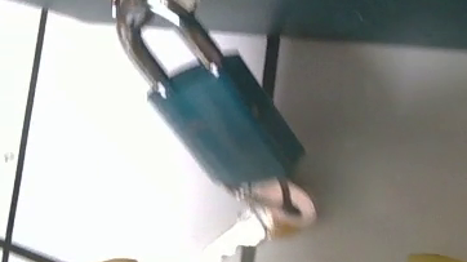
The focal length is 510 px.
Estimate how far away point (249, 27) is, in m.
0.115
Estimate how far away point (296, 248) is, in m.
0.112
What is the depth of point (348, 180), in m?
0.108
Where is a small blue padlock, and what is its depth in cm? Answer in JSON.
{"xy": [214, 103], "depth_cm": 9.2}
